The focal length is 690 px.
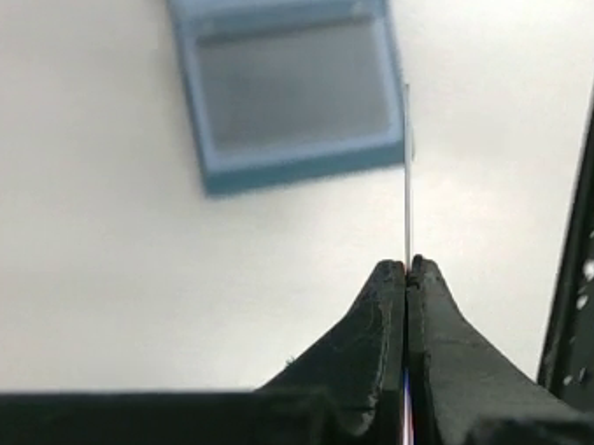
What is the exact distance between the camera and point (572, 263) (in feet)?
1.178

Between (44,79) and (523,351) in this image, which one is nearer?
(44,79)

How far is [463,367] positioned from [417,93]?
27.1 centimetres

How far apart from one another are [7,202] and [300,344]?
5.98 inches

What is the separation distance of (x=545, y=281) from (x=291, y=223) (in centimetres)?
14.1

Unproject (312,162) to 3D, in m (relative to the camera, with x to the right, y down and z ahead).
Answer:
(0.008, -0.030, 0.336)

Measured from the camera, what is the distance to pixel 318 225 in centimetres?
34.6

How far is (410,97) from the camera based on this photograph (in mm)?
341

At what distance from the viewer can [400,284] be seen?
12.6cm

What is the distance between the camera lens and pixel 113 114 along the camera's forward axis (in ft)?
1.092

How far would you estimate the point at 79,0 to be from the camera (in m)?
0.325

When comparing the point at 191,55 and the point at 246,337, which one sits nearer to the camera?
the point at 191,55

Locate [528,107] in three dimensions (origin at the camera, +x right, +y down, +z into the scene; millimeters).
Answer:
(122, -61, 346)

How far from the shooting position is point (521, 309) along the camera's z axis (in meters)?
0.360

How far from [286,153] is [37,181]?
4.49 inches

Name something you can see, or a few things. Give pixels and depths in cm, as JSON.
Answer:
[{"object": "thin card", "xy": [409, 167], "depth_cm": 34.6}]

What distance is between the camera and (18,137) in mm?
332

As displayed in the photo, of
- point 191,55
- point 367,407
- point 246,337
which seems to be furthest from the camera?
point 246,337
